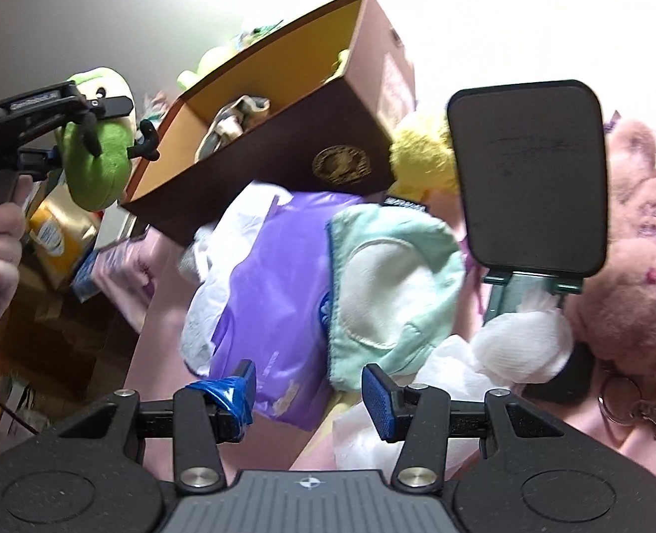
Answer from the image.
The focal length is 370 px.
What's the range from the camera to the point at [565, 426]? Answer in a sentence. It's roughly 6.4 centimeters from the lens.
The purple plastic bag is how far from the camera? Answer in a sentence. The camera is 22.6 centimeters from the purple plastic bag.
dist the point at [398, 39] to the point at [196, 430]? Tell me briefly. Roughly 39.9 centimeters in a straight line.
